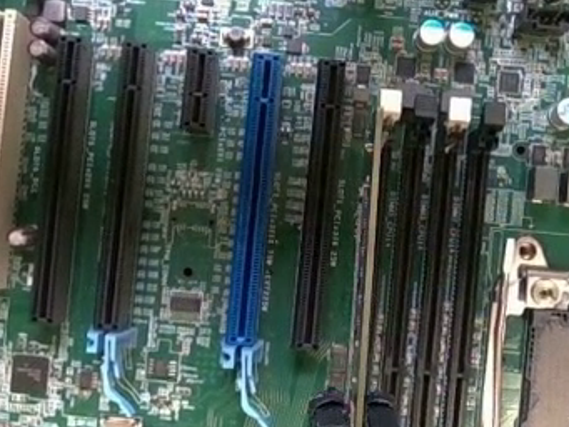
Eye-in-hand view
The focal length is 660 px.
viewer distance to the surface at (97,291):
20.2 cm
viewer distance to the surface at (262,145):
20.2 cm
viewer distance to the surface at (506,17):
21.3 cm
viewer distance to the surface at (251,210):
20.2 cm
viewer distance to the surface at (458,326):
20.5 cm
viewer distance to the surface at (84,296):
21.2 cm
